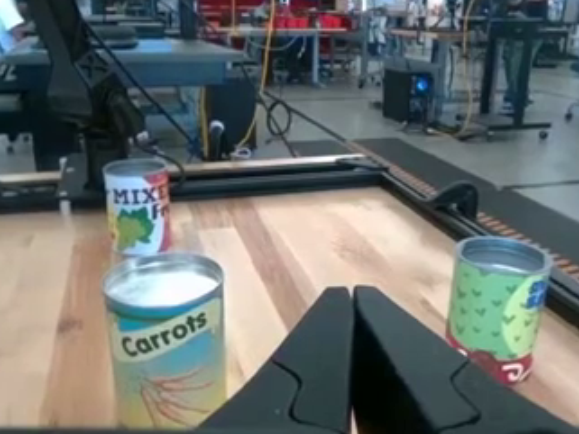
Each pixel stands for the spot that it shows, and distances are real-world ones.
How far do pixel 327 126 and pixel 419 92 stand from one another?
0.811 m

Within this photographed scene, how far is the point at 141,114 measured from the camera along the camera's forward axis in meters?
0.724

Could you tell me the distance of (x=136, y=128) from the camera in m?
0.711

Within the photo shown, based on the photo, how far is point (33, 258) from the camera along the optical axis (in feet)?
1.938

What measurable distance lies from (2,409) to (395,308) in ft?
1.182

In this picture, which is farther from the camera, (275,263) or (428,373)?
(275,263)

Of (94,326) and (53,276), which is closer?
(94,326)

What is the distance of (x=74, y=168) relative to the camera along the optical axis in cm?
80.6

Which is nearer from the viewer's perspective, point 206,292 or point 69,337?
point 206,292

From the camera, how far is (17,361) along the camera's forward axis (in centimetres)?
42.4

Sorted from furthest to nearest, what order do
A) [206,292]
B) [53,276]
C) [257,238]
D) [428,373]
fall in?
[257,238]
[53,276]
[206,292]
[428,373]

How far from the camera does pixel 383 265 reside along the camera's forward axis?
58.3cm

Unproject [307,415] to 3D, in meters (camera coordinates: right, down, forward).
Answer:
(0.002, 0.021, 0.061)

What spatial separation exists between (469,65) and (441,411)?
17.512 feet

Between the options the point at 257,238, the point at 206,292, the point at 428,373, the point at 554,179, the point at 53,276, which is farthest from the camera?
the point at 554,179

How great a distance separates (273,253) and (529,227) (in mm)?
2921

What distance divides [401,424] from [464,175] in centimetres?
410.3

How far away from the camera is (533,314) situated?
386 mm

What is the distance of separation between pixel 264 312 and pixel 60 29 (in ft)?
1.253

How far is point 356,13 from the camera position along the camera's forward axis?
16.362 ft

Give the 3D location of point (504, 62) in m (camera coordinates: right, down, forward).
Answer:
(1.822, -1.315, 4.951)

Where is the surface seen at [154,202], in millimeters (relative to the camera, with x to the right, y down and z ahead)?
(-136, -14, 593)

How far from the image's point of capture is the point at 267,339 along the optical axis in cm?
45.5
